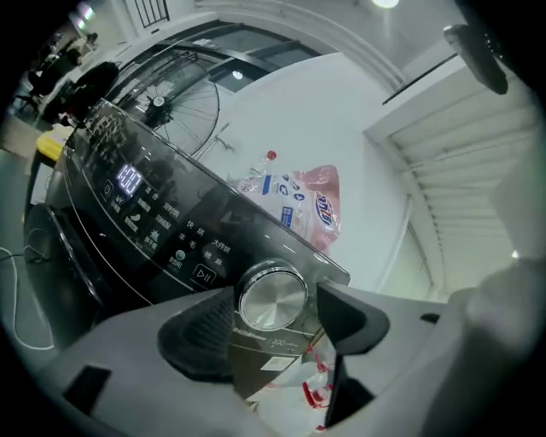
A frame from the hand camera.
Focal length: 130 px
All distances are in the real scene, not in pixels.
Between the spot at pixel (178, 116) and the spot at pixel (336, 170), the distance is 113.2 cm.
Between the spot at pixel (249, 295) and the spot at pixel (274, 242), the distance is 4.8 cm.
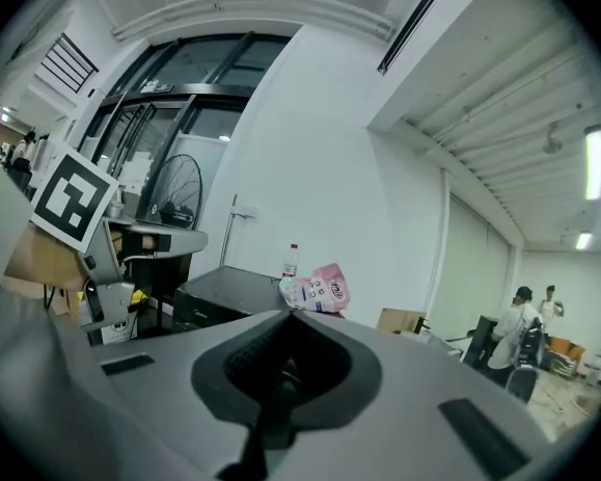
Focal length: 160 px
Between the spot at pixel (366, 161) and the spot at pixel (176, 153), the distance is 205.5 cm.
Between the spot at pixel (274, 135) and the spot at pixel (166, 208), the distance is 100.9 cm.
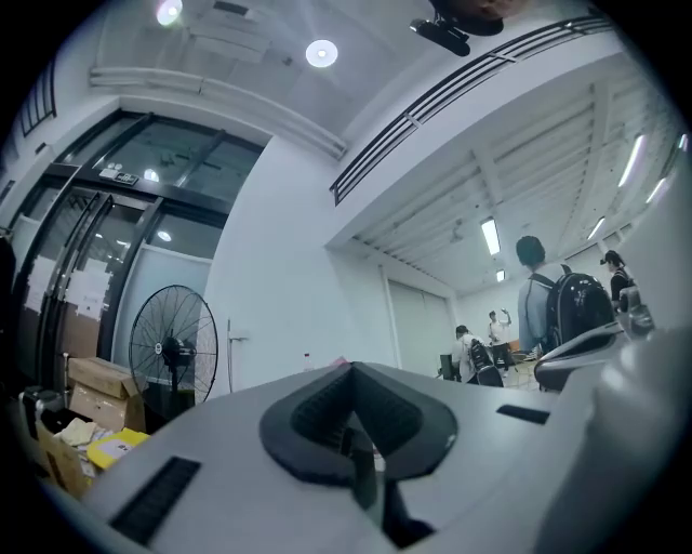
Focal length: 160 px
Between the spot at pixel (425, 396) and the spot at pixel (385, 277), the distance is 270.0 cm.
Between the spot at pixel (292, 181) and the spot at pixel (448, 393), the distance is 270.5 cm.
